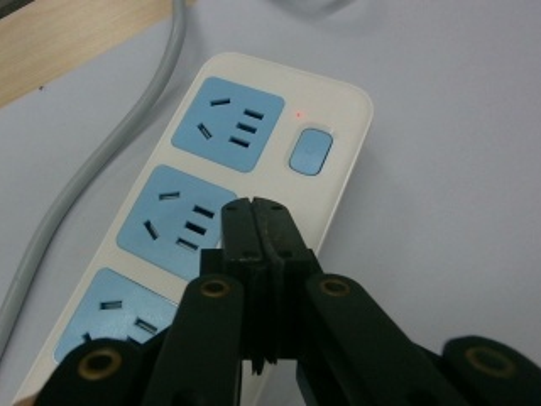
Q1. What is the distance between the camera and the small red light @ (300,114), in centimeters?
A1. roughly 13.6 centimeters

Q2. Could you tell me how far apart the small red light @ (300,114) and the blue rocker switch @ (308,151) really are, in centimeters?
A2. roughly 1.6 centimeters

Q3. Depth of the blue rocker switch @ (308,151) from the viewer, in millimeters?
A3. roughly 131 millimeters

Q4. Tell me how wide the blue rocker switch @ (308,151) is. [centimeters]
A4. roughly 1.1 centimeters

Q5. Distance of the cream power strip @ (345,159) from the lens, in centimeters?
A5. roughly 12.8 centimeters

